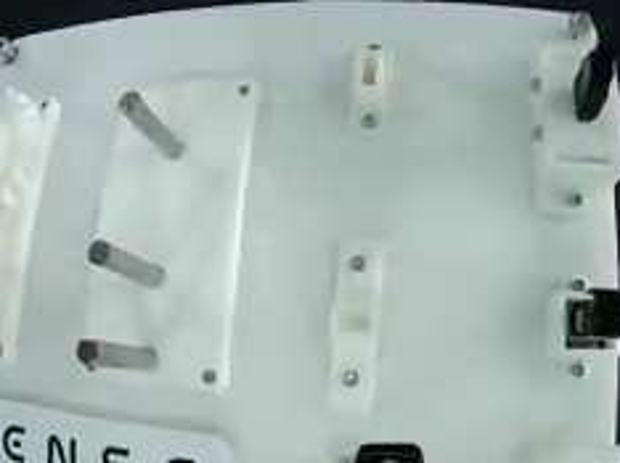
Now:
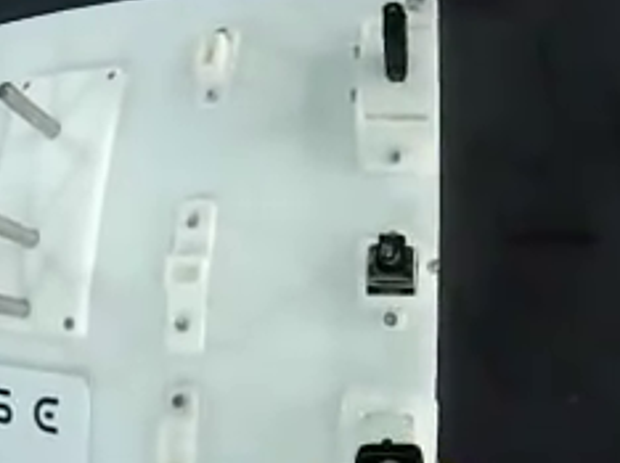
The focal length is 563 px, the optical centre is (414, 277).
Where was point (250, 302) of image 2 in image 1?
[427, 354]
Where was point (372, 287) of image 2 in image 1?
[574, 341]
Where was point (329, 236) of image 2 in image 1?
[511, 284]
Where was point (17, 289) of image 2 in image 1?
[137, 335]
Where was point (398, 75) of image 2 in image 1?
[588, 115]
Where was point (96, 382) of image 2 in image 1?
[242, 442]
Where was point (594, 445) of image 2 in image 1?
out of view
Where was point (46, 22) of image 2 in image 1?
[145, 25]
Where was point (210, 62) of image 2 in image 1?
[371, 82]
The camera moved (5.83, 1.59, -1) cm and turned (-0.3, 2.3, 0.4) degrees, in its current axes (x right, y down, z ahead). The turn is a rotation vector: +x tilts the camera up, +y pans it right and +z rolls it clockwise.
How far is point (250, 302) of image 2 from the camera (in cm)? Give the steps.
Same point in image 1: (427, 354)
Lens distortion: small
With the camera's turn undone = (427, 354) rotated by (0.3, -2.3, -0.4) degrees = (405, 351)
Parallax in x = 405 - 250 = 155 px
Pixels from centre = 405 - 414 = -9 px
Depth = (focal length * move right - pixels from centre * move ahead) / parallax = (563 * 5.83 - (-9) * (-1)) / 155 = (3282.29 - 9) / 155 = 3273.29 / 155 = 21.1 cm
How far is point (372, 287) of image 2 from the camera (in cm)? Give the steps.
Same point in image 1: (574, 341)
Lens distortion: small
With the camera's turn undone = (574, 341) rotated by (0.3, -2.3, -0.4) degrees = (550, 336)
Parallax in x = 550 - 372 = 178 px
Pixels from centre = 550 - 414 = 136 px
Depth = (focal length * move right - pixels from centre * move ahead) / parallax = (563 * 5.83 - 136 * (-1)) / 178 = (3282.29 - (-136)) / 178 = 3418.29 / 178 = 19.2 cm
